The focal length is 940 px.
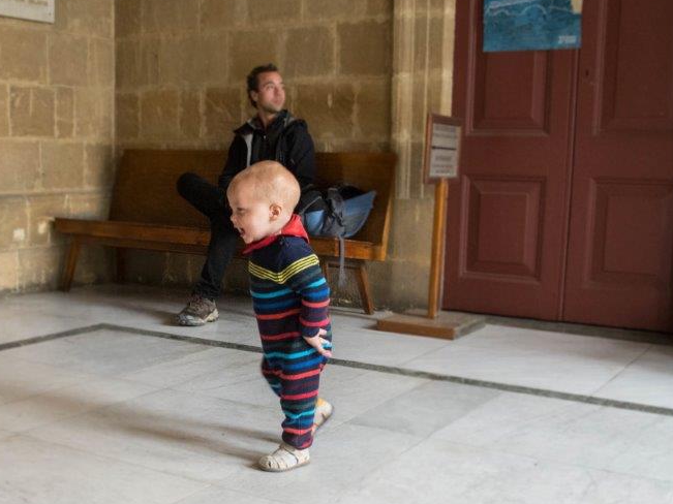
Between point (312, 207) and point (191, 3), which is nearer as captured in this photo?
point (312, 207)

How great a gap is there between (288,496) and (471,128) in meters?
3.00

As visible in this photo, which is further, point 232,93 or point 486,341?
point 232,93

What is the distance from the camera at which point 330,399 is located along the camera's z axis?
3300 millimetres

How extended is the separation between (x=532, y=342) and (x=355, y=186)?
1.27 meters

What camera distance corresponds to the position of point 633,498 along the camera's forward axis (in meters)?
2.44

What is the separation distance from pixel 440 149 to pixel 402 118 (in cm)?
61

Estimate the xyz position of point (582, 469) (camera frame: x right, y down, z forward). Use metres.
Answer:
(0.68, 0.61, 2.65)

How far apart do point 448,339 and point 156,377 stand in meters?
1.48

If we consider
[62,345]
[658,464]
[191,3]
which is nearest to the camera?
[658,464]

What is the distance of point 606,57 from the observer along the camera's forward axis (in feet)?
15.1

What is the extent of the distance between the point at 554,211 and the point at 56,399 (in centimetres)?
270

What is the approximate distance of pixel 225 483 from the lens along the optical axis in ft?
8.02

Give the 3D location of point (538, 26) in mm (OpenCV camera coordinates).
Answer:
(994, -1118, 4741)

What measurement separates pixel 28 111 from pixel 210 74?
110cm

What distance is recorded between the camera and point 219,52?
5590 millimetres

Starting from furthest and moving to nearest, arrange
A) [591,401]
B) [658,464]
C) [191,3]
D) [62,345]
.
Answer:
[191,3] > [62,345] > [591,401] > [658,464]

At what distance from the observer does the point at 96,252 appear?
5890 millimetres

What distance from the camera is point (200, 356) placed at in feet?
12.8

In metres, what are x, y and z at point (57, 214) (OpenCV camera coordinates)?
(-1.71, -0.23, 5.62)

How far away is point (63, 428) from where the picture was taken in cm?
287

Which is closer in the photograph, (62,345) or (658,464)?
(658,464)

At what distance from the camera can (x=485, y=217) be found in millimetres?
4957
